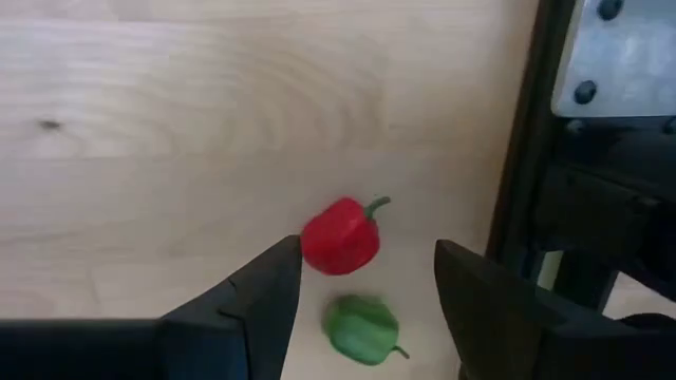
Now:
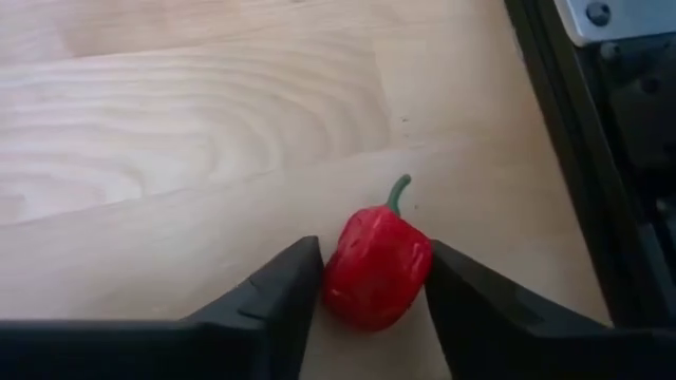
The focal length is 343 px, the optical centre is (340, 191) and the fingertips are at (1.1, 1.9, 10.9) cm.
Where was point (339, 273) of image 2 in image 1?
[318, 239]
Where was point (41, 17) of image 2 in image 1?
out of view
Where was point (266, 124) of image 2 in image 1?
[279, 110]
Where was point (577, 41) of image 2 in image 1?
[553, 110]
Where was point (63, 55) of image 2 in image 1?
[109, 16]
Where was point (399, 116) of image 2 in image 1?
[389, 123]
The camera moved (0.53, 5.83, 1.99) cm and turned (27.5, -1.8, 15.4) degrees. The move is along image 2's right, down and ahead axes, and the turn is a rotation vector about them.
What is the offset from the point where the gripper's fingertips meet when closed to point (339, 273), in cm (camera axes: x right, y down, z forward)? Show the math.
Same point in image 1: (318, 239)
Lens distortion: small
With the camera's turn undone = (318, 239) rotated by (-27.5, 1.8, -15.4) degrees = (367, 437)
Shift in y = 437 - 273 = 164 px
Pixels from centre = 437 - 191 = 246 px
Depth = (focal length × move down - pixels from centre × move ahead) / shift = (343 × 5.83 - 246 × 1.99) / 164 = (1999.69 - 489.54) / 164 = 1510.15 / 164 = 9.2 cm
Right of the camera = (x - centre x) × depth / focal length = (339 - 340) × 9.2 / 343 = 0.0 cm
Down from the camera = (y - centre y) × depth / focal length = (273 - 191) × 9.2 / 343 = 2.2 cm
From the fingertips = (right, down, depth) - fingertips = (0.0, 2.2, 9.2) - (1.1, 1.9, 10.9) = (-1.1, 0.3, -1.7) cm
Would the fingertips close on that exact spot? yes
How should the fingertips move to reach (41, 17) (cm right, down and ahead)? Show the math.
Same point in image 1: out of view, so can't triangulate
Estimated depth ≈ 9.8 cm
Right of the camera = (x - centre x) × depth / focal length = (41 - 340) × 9.8 / 343 = -8.5 cm
Down from the camera = (y - centre y) × depth / focal length = (17 - 191) × 9.8 / 343 = -5.0 cm
From the fingertips = (right, down, depth) - fingertips = (-8.5, -5.0, 9.8) - (1.1, 1.9, 10.9) = (-9.6, -6.9, -1.1) cm
Would the fingertips close on that exact spot? no
